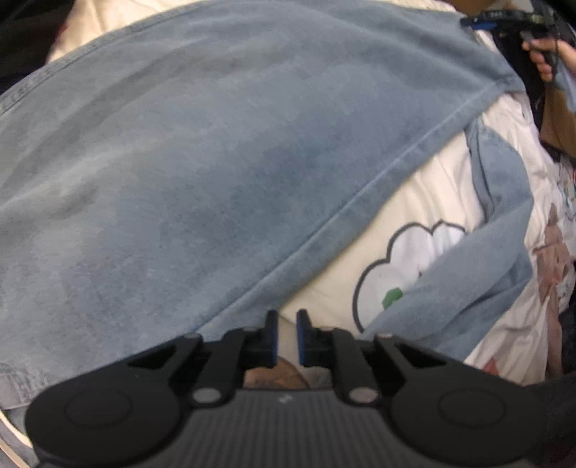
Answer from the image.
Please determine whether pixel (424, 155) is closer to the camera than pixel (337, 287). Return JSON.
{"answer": false}
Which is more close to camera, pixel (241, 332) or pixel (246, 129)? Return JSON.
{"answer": "pixel (241, 332)"}
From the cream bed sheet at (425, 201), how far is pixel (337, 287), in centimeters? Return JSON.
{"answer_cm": 11.5}
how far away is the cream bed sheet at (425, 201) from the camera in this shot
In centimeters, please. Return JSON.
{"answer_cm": 21.4}
